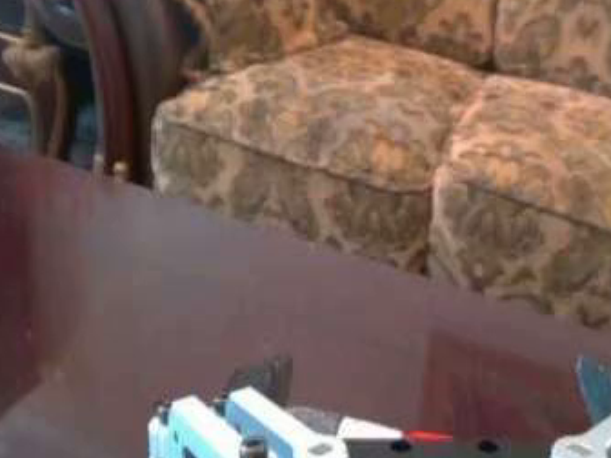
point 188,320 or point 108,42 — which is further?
point 108,42

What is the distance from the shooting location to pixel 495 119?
108.0 centimetres

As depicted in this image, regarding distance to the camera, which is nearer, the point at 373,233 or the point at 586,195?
the point at 586,195

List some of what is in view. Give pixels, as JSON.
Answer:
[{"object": "bottle", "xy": [430, 433]}]

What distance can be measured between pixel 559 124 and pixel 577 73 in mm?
315

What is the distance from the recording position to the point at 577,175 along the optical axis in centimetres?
89.2

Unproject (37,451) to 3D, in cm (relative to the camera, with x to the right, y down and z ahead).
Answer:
(-17.0, 10.7, 42.0)

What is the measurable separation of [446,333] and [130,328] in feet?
0.893

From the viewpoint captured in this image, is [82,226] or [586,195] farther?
[586,195]

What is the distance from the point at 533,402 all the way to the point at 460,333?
8.6 cm

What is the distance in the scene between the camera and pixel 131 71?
1.178 metres

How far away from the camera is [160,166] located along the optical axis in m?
1.146

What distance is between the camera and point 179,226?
2.130ft

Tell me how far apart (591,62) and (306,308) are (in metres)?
1.061

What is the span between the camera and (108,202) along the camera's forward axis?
680 mm

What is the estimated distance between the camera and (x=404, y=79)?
1244 mm

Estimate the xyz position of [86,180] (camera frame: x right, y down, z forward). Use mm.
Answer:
(-239, -42, 704)

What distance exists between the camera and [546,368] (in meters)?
0.507
